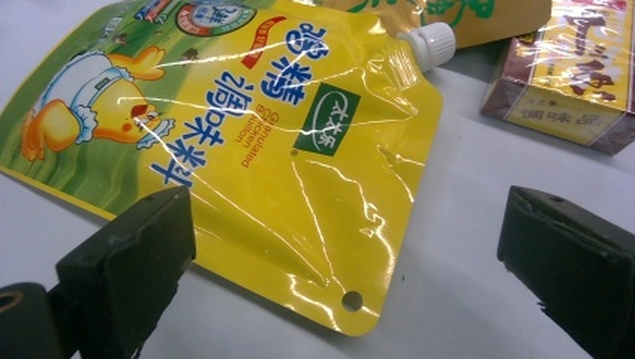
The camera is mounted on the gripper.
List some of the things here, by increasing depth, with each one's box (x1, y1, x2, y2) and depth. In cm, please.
brown yellow box: [482, 0, 635, 154], 13.7 cm
yellow seasoning pouch: [0, 1, 442, 335], 14.0 cm

